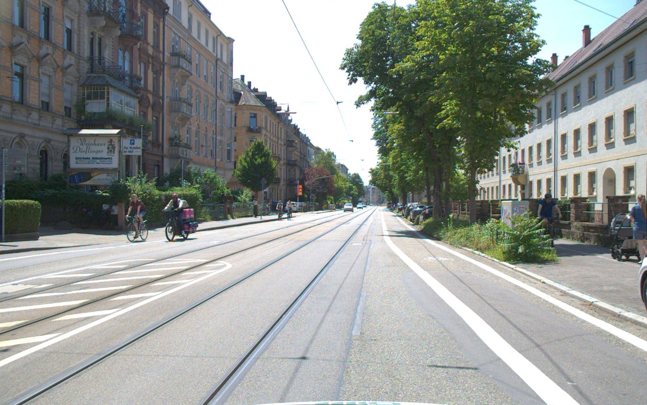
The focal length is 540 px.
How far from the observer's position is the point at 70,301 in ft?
26.8

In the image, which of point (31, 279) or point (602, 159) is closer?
point (31, 279)

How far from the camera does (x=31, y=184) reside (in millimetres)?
27627

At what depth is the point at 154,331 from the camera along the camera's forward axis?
645 cm

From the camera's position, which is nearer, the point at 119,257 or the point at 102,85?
the point at 119,257

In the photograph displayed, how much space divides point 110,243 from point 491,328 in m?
15.8

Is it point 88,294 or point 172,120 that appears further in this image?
point 172,120

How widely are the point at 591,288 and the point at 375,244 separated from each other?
9871 mm

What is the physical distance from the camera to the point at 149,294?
348 inches

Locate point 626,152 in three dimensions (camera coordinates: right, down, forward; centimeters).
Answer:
(1660, -251, 3032)

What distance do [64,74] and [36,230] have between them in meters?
14.7

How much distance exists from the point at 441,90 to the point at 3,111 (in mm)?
21092

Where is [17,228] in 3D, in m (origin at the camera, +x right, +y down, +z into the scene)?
(-11.03, 0.98, 19.24)

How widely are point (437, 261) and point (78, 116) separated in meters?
27.2

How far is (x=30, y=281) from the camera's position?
10.0 meters

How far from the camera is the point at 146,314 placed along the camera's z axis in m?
7.36

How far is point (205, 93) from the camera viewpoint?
57.6 m

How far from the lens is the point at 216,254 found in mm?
15527

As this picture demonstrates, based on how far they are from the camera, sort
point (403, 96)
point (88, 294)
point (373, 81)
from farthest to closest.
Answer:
point (373, 81)
point (403, 96)
point (88, 294)

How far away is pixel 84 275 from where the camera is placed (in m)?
11.1

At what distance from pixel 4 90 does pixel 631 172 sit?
33110 mm

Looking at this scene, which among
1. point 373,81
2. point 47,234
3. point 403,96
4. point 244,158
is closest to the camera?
point 47,234

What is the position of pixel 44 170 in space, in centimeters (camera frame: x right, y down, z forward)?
(-1581, -150, 3031)
